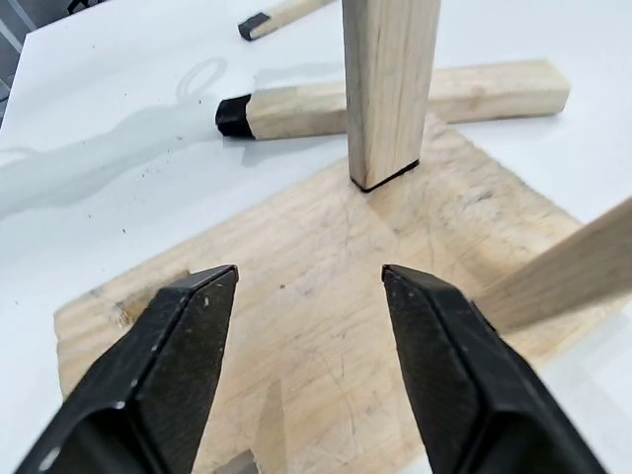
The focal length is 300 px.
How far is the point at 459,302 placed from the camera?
6.8 centimetres

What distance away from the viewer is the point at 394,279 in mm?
93

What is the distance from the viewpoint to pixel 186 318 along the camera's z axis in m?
0.069

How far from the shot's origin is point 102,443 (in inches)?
3.28
